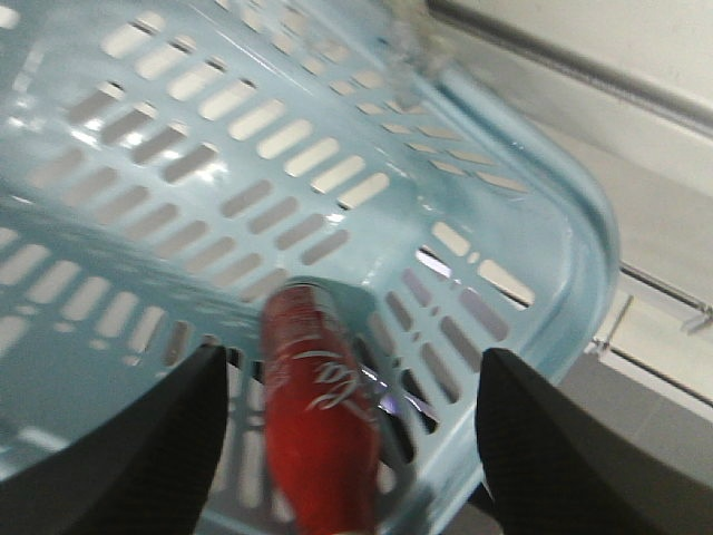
depth from camera for the spot at pixel (2, 184)
(Unit: m) Number only.
0.311
If I'm looking through this camera, how far away is the spot at pixel (88, 95) in m? Number only.
0.320
Tell me the distance from the viewpoint to the spot at pixel (32, 344). (Unit: m) Number only.
0.266
Next: the spot at pixel (432, 379) or the spot at pixel (667, 28), which is closer to the camera?
spot at pixel (667, 28)
Distance between the spot at pixel (88, 95) and the spot at pixel (32, 344) please
(Unit: m) Number only.
0.146
How far does the camera sit from the spot at pixel (318, 494) in m? Number only.
0.205
